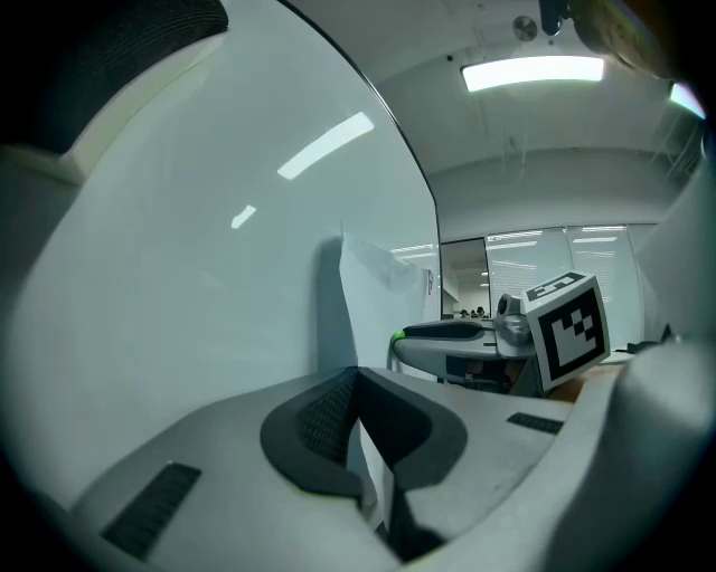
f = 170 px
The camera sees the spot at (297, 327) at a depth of 9.1 centimetres.
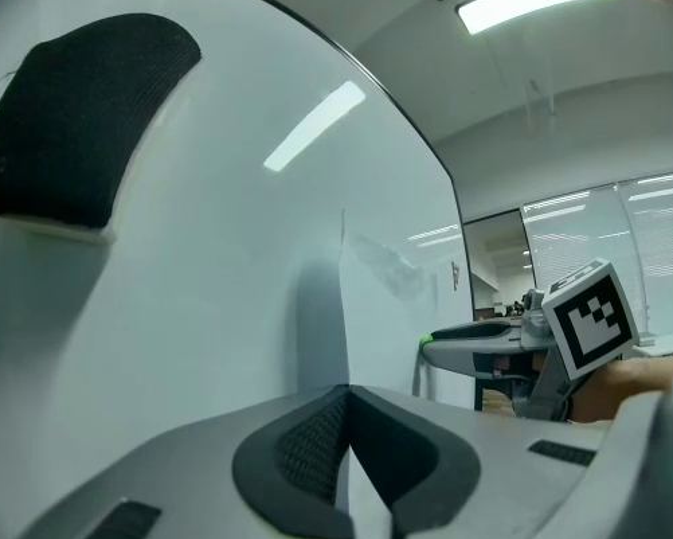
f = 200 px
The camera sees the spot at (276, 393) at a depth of 9.5 centimetres.
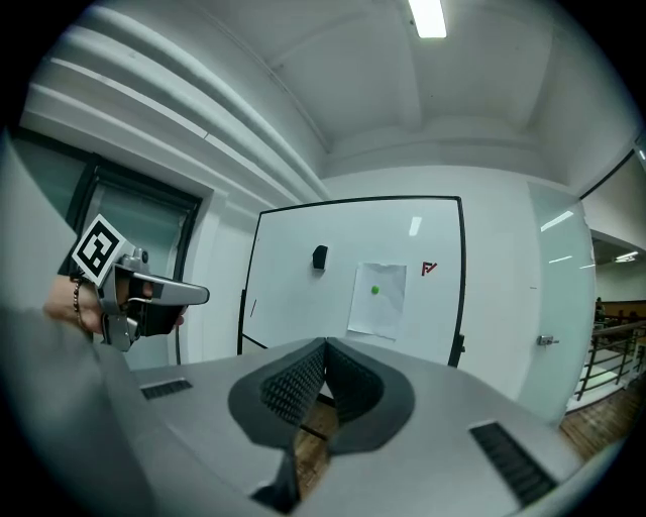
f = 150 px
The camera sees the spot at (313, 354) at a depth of 8.4 centimetres.
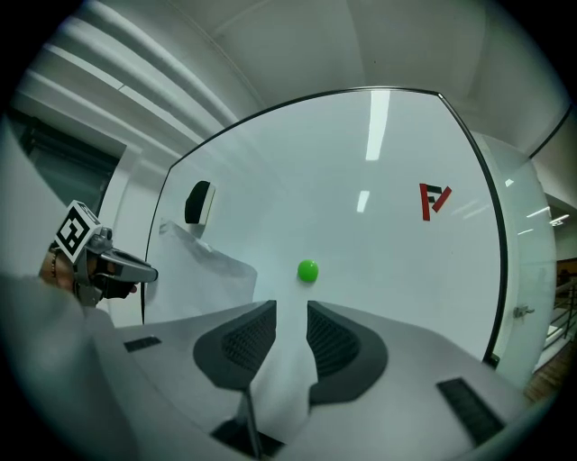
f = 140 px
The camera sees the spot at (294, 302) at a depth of 18.6 centimetres.
